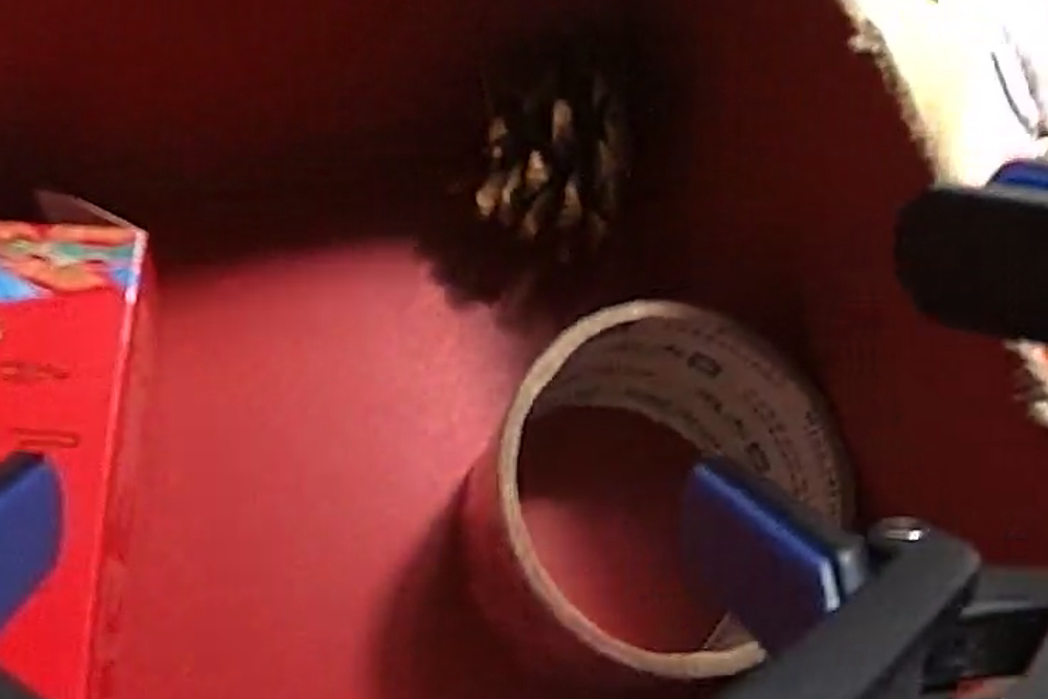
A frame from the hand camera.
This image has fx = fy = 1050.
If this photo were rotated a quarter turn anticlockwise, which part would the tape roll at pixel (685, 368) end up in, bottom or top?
Top.
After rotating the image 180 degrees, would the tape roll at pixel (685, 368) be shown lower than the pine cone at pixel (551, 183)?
No.
